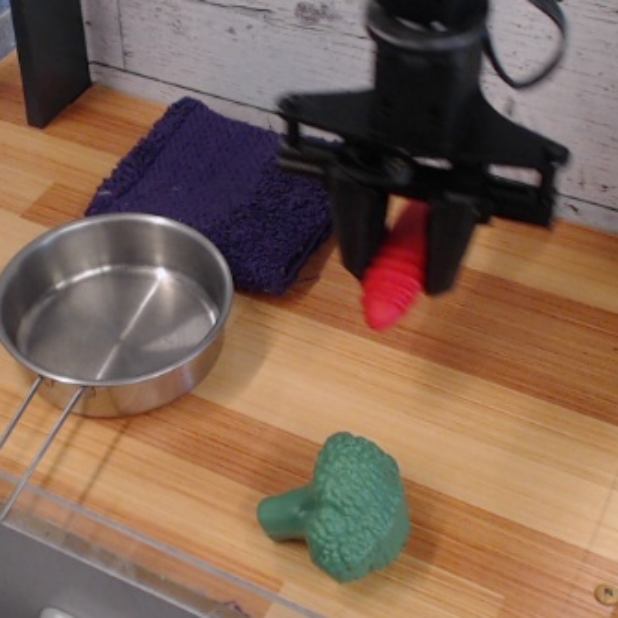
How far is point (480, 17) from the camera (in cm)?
35.0
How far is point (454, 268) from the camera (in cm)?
40.6
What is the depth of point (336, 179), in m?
0.398
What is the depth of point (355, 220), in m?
0.408
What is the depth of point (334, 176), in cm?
39.8
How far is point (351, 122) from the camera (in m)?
0.390
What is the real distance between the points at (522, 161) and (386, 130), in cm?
4.6
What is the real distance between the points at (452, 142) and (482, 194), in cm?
2.0
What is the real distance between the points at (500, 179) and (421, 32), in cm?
7.1
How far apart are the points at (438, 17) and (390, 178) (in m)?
0.072
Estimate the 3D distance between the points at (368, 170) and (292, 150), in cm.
3.0
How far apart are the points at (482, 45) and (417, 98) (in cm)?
3.9
